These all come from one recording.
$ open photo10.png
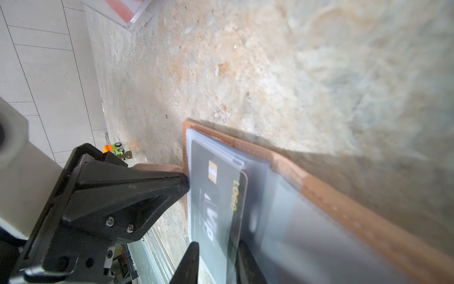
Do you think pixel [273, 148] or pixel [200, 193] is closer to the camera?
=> Pixel [273, 148]
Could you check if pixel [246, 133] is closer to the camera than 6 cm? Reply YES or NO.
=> NO
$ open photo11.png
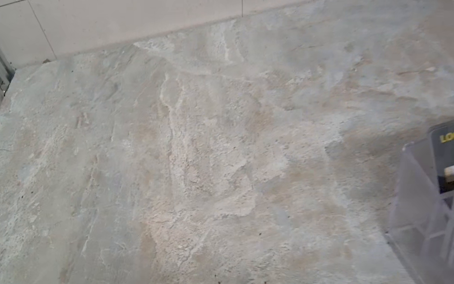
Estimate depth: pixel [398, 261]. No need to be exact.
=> 22 cm
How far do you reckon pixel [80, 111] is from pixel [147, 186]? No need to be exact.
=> 16 cm
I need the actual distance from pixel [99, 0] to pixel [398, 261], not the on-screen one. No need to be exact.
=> 47 cm
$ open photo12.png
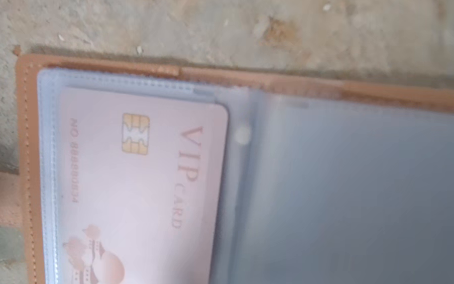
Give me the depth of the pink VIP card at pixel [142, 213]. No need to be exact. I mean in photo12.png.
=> 11 cm
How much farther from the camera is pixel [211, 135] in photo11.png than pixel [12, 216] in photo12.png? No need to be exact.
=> 19 cm
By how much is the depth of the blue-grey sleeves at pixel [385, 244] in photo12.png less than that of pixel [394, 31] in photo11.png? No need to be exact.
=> 30 cm
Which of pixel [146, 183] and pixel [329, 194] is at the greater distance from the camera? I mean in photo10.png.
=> Pixel [146, 183]
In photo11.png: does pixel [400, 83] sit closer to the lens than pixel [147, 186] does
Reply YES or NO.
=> NO
